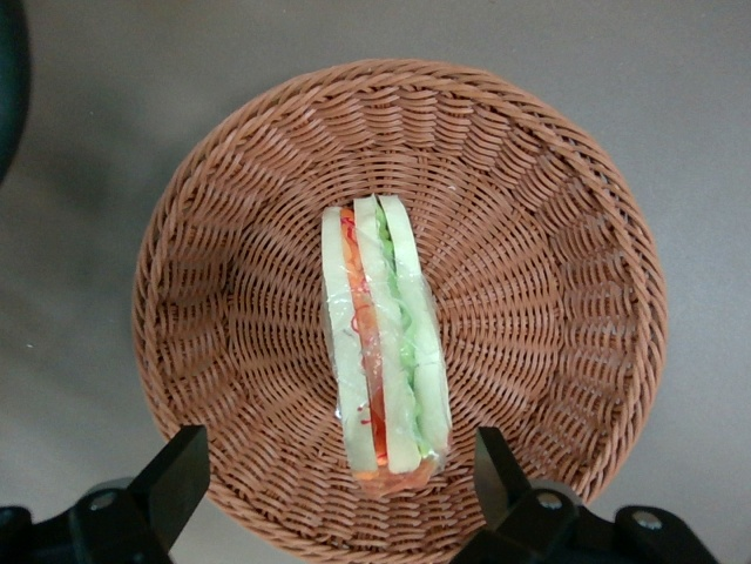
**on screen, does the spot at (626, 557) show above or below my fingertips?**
Below

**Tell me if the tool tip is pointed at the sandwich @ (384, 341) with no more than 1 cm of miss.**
No

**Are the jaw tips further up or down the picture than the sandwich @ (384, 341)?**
Down

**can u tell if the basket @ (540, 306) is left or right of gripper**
right

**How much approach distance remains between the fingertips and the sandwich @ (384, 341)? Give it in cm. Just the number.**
4.6

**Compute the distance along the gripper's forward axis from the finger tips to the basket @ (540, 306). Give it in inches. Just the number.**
4.7

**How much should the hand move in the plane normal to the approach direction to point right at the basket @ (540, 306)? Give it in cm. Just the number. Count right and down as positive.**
[11.2, -2.2]

